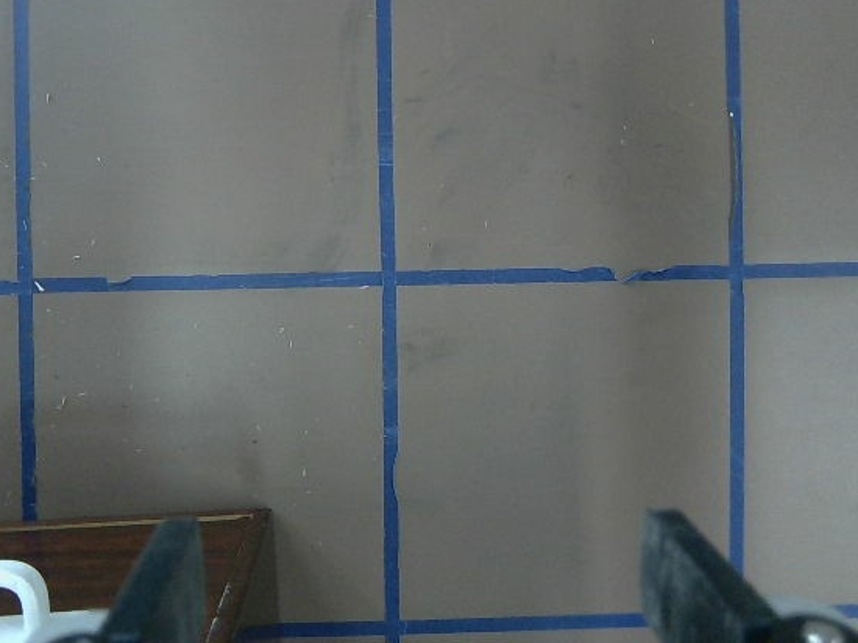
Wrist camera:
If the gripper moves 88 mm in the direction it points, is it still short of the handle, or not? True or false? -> True.
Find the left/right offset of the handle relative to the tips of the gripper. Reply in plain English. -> Should be 185 mm to the left.
